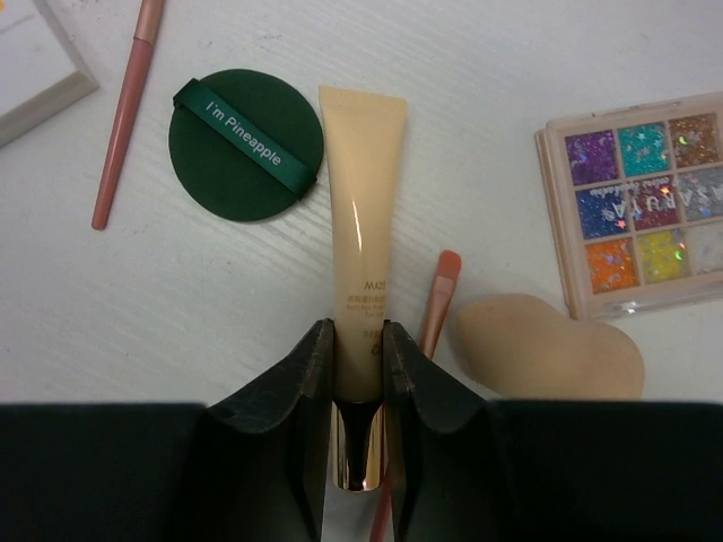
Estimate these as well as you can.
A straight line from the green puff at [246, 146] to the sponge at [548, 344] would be eleven centimetres long.
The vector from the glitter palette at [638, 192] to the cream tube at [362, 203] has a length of ten centimetres.
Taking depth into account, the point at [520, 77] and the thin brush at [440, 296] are eight centimetres apart.
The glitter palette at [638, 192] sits sixteen centimetres from the camera.
